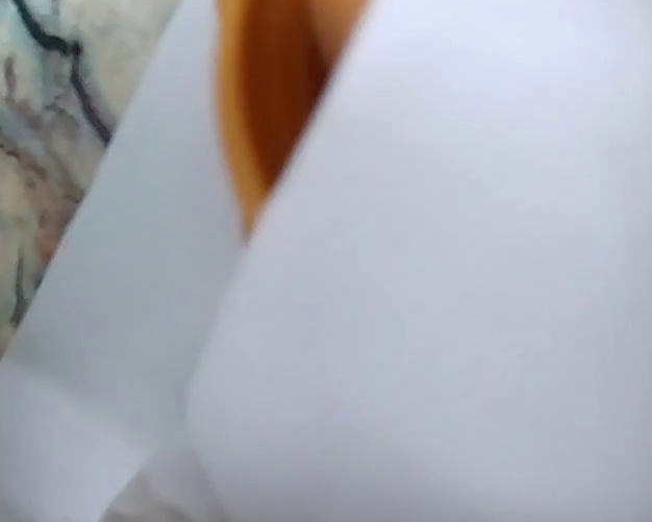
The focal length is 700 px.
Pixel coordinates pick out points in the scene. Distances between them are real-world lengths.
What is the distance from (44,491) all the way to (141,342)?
0.156ft

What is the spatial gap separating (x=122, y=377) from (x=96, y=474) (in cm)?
2.1

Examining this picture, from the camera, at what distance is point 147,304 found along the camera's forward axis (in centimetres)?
10.3

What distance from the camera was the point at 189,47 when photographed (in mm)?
95

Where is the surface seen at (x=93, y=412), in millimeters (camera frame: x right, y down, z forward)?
(-39, 26, 113)

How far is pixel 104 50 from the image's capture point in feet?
0.36

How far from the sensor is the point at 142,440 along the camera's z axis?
0.345ft

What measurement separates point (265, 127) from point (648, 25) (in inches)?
1.67

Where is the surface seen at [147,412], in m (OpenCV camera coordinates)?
(-0.027, 0.023, 0.104)

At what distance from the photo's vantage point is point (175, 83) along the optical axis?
97 millimetres

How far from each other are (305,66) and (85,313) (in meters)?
0.06

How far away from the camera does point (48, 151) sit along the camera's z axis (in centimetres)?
12.3

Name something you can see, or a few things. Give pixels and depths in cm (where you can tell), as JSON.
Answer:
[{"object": "utensils", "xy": [273, 40], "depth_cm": 7.3}, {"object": "napkin", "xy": [465, 302]}]

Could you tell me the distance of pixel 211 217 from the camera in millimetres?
93

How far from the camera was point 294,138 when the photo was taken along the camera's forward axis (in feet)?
0.25
